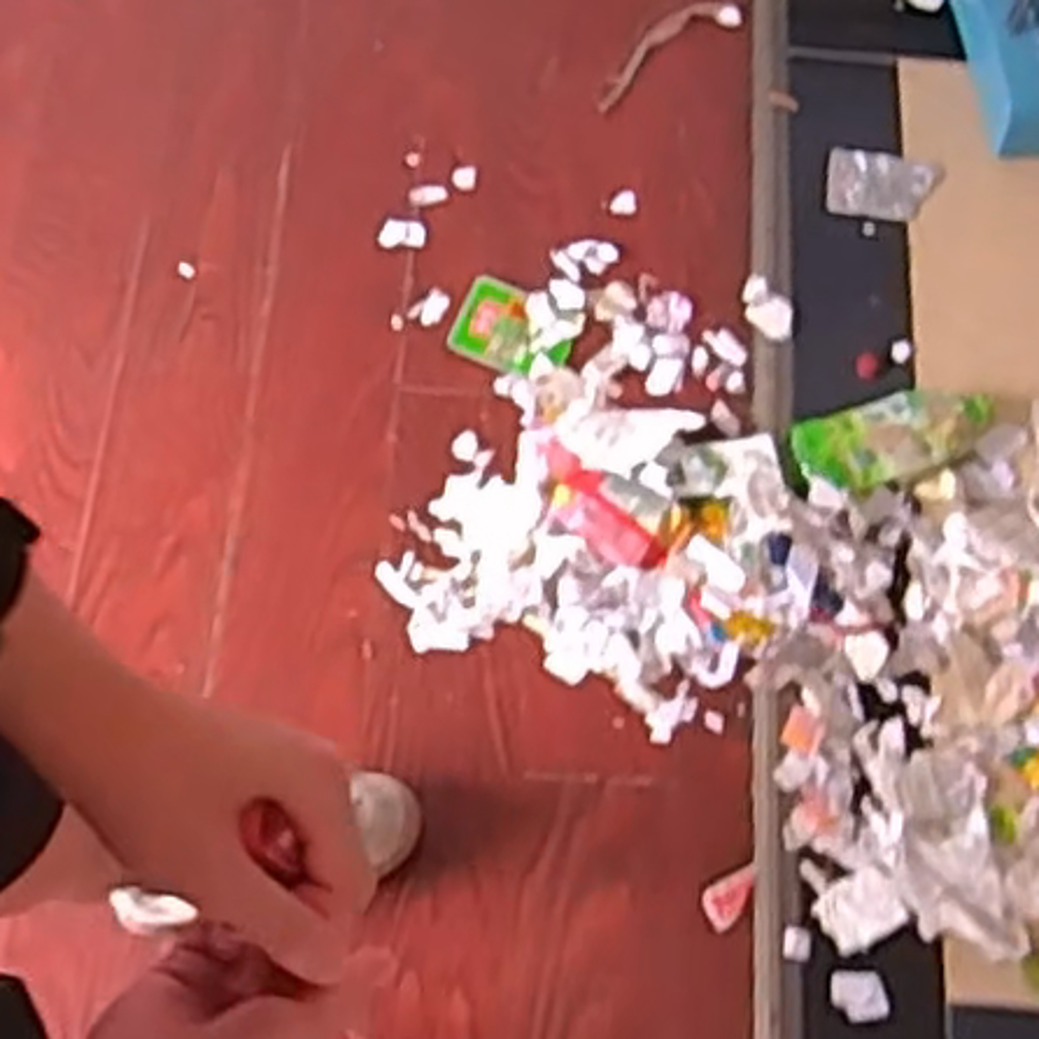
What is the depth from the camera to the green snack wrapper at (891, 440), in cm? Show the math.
Edges: (797, 470), (996, 407)
Actual span across the view ≈ 21.2 cm
Span in pixels = √((996 − 797)² + (470 − 407)²) = 209 px
Focal length ≈ 1500 px
Depth = focal length × actual span / span in pixels = 1500 × 21.2 / 209 = 152.2 cm
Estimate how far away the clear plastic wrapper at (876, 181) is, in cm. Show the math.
Edges: (826, 165), (940, 182)
Actual span across the view ≈ 12.9 cm
Span in pixels = √((940 − 826)² + (182 − 165)²) = 115 px
Depth = focal length × actual span / span in pixels = 1500 × 12.9 / 115 = 168.3 cm
